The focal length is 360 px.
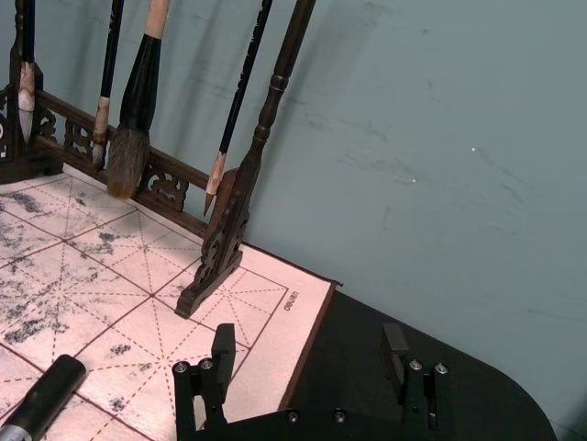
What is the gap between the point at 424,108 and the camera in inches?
13.69

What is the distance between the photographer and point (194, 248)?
1.296 ft

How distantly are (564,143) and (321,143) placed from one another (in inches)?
8.85

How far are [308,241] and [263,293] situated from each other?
9.3 cm

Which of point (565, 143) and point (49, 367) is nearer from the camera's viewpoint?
point (49, 367)

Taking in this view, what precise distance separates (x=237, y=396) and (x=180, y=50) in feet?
1.145

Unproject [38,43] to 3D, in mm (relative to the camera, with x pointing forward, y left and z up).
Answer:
(439, 311, 217)

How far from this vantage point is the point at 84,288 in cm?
29.2

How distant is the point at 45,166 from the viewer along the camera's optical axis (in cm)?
40.4

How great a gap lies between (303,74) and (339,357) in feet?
0.907

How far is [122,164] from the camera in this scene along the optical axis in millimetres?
302

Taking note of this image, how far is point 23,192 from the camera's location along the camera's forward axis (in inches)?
14.65

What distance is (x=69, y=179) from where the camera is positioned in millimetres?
421

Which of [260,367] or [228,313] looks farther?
[228,313]

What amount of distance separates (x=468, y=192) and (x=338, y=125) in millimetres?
148

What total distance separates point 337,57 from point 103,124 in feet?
0.744

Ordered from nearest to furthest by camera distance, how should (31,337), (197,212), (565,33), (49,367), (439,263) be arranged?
(49,367)
(31,337)
(565,33)
(439,263)
(197,212)

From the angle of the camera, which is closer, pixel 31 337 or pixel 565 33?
pixel 31 337

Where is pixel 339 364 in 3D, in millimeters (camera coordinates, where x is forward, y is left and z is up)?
(315, -42, -126)

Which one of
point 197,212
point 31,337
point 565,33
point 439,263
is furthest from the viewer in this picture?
point 197,212

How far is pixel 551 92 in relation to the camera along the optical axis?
0.314 meters

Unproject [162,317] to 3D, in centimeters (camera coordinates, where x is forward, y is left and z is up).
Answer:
(29.8, 10.6, -8.0)

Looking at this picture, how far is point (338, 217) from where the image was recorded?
40.9cm
